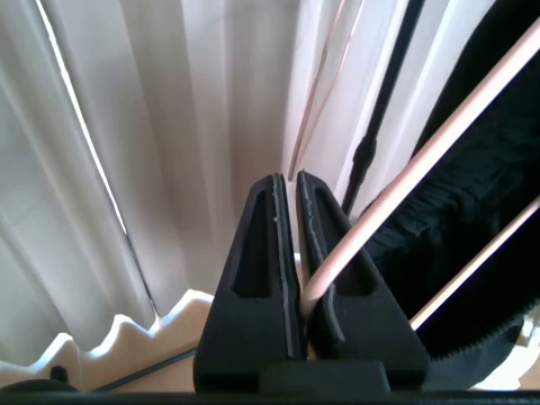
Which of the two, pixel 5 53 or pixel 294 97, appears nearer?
pixel 5 53

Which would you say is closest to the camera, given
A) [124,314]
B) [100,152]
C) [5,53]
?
[5,53]

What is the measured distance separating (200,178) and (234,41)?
0.334 meters

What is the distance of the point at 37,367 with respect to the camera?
110.4 cm

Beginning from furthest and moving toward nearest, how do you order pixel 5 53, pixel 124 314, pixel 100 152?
pixel 124 314
pixel 100 152
pixel 5 53

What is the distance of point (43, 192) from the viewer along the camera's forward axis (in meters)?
0.735

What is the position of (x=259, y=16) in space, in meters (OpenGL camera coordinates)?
(-0.018, 0.324, -0.634)

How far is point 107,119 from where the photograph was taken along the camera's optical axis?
2.213 ft

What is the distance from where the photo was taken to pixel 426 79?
3.153 ft

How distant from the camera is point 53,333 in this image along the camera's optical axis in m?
1.030

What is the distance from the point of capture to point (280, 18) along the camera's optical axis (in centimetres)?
65.2

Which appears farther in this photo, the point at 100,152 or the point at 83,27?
the point at 100,152

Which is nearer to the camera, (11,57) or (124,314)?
(11,57)

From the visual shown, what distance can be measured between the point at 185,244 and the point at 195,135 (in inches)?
15.02

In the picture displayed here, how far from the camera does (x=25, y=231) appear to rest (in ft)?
2.484

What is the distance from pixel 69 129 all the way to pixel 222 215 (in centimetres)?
44.9

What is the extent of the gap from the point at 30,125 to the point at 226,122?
1.190 ft

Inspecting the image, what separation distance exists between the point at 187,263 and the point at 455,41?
3.072ft

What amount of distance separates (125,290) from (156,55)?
716 millimetres

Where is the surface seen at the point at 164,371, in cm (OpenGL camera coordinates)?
(-33.7, -54.5, -116.3)

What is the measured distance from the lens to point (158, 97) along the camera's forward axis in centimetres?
68.1

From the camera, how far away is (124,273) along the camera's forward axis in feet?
3.313

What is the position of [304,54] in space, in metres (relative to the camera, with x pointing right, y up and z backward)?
(0.068, 0.294, -0.727)
